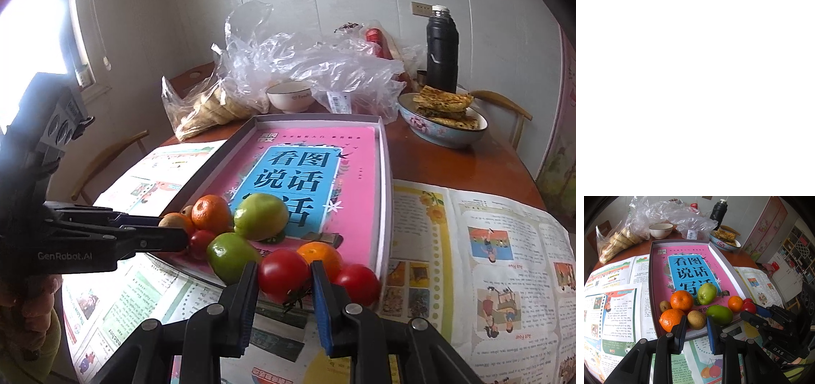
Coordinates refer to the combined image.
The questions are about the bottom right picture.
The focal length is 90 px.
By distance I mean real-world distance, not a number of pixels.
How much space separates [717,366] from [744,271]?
13.91 inches

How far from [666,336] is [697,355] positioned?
101mm

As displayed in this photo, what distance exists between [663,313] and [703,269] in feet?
0.576

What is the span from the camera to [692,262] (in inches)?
10.11

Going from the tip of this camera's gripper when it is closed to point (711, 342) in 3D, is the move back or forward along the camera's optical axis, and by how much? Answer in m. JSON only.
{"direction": "back", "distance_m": 0.054}

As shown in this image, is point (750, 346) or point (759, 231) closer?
point (750, 346)

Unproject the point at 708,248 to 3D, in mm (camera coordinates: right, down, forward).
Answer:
(44, -189, 326)

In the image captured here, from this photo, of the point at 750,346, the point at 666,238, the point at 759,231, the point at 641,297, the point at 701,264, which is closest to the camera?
the point at 750,346

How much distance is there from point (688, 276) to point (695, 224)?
20.9cm

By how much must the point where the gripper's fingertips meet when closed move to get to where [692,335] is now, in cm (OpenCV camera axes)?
(-1.0, 3.6, 1.3)

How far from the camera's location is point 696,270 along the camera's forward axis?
0.240 metres

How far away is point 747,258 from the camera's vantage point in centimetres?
42.6

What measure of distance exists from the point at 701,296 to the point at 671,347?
11.5 centimetres

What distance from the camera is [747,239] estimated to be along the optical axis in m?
1.255

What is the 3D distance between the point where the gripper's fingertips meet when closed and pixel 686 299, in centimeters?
3.8

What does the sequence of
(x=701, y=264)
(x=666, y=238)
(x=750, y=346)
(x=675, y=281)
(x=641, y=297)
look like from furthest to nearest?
(x=666, y=238), (x=701, y=264), (x=675, y=281), (x=641, y=297), (x=750, y=346)

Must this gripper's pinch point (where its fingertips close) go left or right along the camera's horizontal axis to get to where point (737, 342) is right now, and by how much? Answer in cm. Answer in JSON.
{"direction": "right", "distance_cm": 3.8}

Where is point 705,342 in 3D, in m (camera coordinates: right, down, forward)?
(0.016, 0.095, 0.158)

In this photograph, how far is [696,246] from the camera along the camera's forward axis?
1.012ft

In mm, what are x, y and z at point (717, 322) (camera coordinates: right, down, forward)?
(34, 47, 144)

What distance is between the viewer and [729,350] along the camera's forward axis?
2.37 inches

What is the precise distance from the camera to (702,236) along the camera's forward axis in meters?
0.312

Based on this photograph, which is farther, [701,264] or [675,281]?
[701,264]

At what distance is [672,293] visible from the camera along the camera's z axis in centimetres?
18.8

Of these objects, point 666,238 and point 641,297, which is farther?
point 666,238

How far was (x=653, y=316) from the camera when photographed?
0.413 feet

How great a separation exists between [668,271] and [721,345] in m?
0.207
